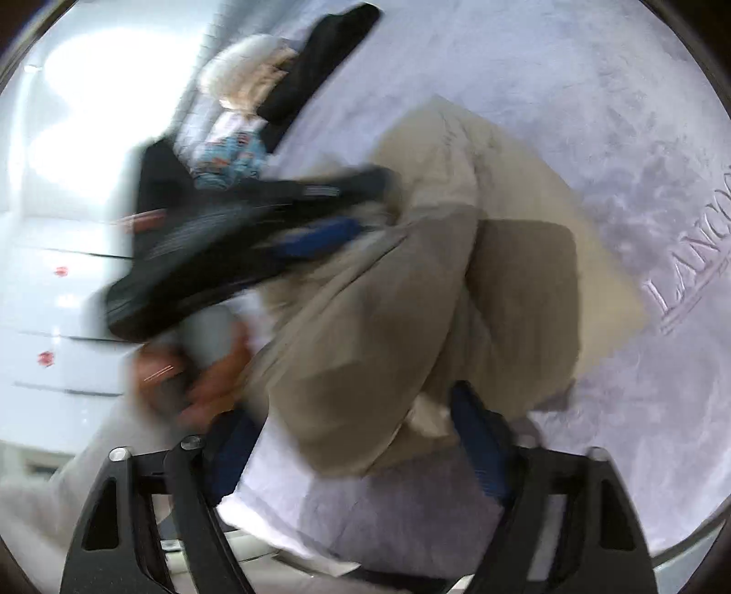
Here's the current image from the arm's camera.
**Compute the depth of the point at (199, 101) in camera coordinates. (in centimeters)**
approximately 106.0 centimeters

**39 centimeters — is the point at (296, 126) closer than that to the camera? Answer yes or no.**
no

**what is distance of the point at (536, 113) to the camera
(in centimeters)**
approximately 18.4 centimeters

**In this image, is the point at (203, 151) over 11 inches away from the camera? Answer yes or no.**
yes

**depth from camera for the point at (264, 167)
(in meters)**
approximately 0.626 meters

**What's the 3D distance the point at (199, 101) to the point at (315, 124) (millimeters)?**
approximately 1281 millimeters

